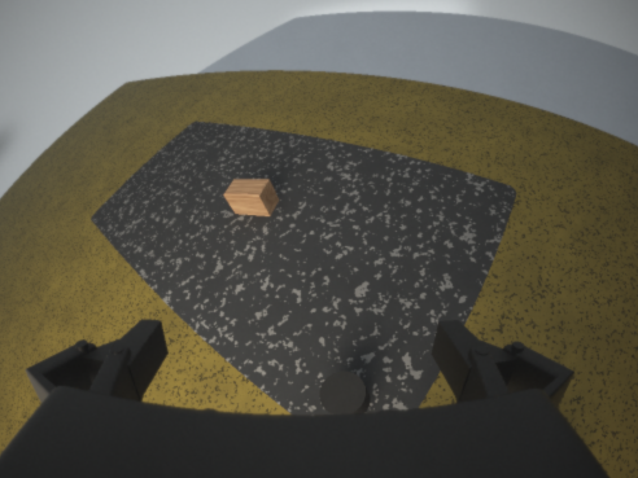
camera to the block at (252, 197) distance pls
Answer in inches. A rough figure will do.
12 in
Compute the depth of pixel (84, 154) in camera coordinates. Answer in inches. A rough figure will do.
29 in
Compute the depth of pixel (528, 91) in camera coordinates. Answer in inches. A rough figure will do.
76 in
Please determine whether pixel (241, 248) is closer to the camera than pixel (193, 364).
no
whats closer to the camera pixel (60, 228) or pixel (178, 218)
pixel (178, 218)
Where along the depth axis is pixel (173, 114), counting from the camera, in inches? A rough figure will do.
25 in
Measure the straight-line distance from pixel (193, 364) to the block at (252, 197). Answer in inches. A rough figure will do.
7 in
